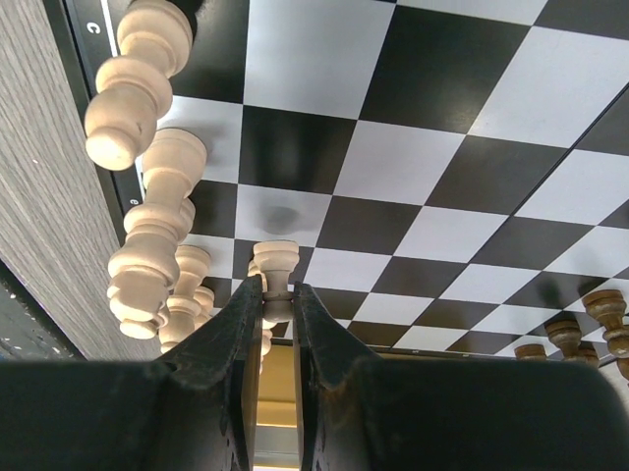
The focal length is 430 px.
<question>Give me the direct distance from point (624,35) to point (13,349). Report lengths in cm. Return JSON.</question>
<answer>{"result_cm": 39.4}</answer>
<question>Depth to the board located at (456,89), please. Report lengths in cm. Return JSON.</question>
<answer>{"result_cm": 11.2}</answer>
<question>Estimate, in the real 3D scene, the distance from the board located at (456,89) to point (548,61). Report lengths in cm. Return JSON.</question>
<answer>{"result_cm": 2.1}</answer>
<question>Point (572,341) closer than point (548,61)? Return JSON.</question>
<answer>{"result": false}</answer>
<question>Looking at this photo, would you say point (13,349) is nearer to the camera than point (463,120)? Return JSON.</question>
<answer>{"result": false}</answer>
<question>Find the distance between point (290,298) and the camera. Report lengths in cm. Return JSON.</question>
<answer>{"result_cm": 14.1}</answer>
